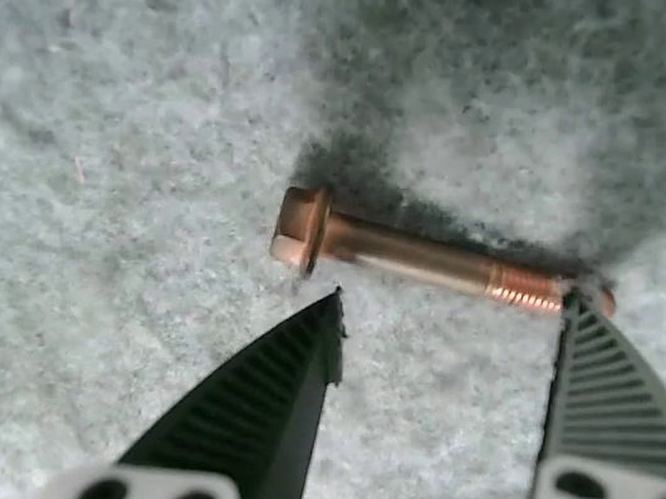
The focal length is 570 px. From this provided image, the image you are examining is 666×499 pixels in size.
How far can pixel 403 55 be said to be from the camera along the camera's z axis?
10.0 cm

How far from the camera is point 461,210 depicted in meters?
0.112

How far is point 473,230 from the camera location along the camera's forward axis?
0.372ft

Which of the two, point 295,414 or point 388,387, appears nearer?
point 295,414

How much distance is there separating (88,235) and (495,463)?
0.111m

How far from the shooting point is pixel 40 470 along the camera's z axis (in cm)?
17.1

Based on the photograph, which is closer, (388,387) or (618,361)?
(618,361)

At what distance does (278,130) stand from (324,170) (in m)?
0.012

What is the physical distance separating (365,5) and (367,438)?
10.2cm

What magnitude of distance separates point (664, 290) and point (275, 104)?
0.086 meters

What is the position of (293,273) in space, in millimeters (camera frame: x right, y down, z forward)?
(-9, 5, 125)

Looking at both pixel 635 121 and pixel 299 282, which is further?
pixel 299 282

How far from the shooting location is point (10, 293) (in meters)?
0.140

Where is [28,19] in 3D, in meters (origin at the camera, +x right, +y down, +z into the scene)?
(-0.057, -0.043, 0.108)

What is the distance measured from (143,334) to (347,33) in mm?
86

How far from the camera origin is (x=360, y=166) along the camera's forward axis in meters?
0.111

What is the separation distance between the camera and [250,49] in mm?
103

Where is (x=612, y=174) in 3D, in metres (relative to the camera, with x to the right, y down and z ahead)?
(0.052, -0.014, 0.104)

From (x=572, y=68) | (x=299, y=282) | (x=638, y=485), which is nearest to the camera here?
(x=638, y=485)

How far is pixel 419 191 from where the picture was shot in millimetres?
111

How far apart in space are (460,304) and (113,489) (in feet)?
0.244

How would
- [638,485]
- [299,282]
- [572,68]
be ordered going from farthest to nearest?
[299,282], [572,68], [638,485]

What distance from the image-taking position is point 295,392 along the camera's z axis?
4.09 inches
